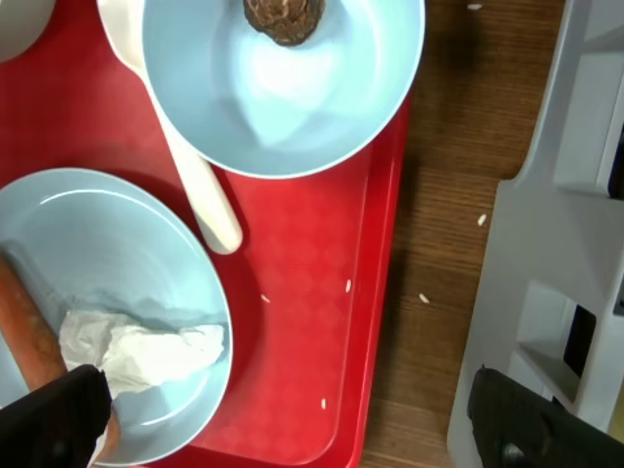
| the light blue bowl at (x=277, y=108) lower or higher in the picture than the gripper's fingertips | higher |
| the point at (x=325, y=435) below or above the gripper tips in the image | below |
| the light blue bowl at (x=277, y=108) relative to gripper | left by 0 inches, up by 2 inches and forward by 6 inches |
